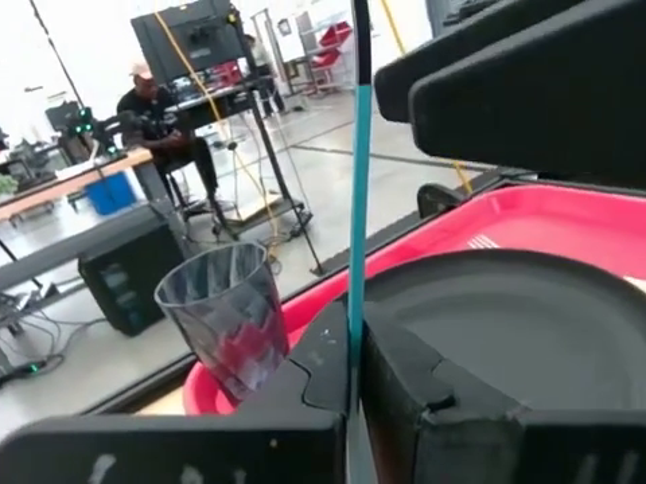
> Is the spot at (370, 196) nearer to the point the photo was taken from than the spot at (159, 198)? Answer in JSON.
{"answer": false}
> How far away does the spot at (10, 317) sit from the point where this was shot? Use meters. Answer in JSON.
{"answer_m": 2.62}
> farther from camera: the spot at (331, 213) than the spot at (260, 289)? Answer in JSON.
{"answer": true}
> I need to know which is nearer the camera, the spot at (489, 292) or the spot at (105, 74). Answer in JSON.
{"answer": "spot at (489, 292)"}
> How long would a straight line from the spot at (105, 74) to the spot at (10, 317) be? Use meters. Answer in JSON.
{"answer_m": 2.12}
